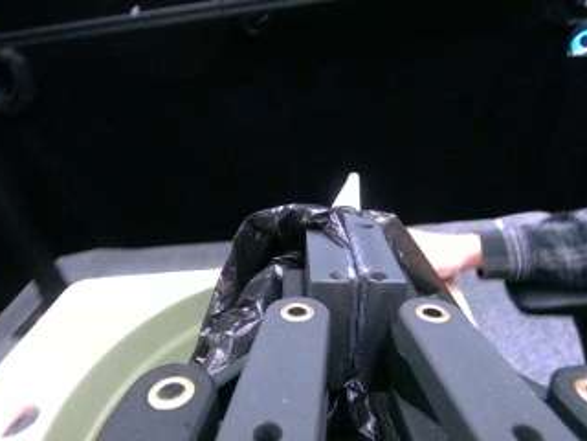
Input: Can you tell if pixel (454, 177) is closer to the camera than pixel (446, 54)? Write 1 for yes and 0 for no.
Output: 0
Input: Can you tell if pixel (558, 225) is closer to the camera than pixel (204, 33)? Write 1 for yes and 0 for no.
Output: 1
Input: Can you tell if pixel (287, 37) is closer to the camera than pixel (197, 225)? Write 1 for yes and 0 for no.
Output: 1
Input: What's the depth of pixel (518, 35) in this frame (cm)? Digits only.
Output: 111.3
